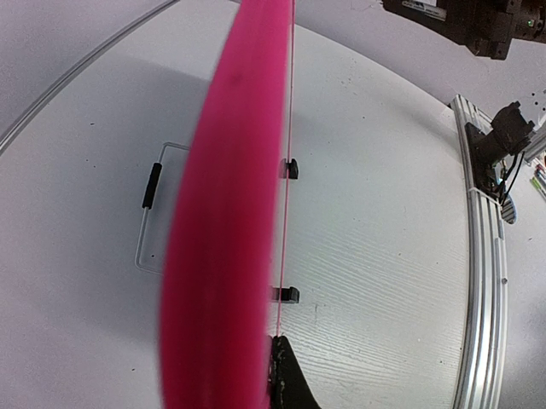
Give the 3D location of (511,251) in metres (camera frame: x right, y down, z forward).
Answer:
(0.471, 0.101, 0.411)

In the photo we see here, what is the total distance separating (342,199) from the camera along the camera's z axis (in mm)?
376

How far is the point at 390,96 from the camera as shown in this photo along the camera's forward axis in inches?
20.82

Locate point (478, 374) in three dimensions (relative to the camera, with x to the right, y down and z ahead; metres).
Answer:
(0.305, 0.252, 0.285)

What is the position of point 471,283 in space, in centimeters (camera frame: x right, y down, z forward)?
(32.1, 13.1, 36.2)

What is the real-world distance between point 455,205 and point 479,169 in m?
0.136

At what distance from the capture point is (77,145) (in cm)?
32.0

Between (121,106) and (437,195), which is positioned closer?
(121,106)

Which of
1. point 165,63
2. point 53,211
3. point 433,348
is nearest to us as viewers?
point 53,211

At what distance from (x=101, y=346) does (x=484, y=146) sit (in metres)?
0.715

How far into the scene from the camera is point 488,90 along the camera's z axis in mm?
546

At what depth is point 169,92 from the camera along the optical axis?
39.5 cm

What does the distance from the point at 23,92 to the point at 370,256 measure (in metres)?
0.557

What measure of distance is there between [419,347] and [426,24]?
359 millimetres

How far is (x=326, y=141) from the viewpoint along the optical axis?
1.376 ft

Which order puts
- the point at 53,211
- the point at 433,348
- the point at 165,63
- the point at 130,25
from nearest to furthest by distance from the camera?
1. the point at 53,211
2. the point at 433,348
3. the point at 165,63
4. the point at 130,25

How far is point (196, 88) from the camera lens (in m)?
0.411

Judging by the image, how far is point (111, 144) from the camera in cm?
33.3

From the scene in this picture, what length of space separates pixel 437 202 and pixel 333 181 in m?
0.196

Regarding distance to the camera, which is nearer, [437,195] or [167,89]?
[167,89]

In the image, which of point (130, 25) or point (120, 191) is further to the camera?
point (130, 25)

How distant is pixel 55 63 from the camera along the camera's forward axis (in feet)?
1.157

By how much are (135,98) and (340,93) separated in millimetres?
346
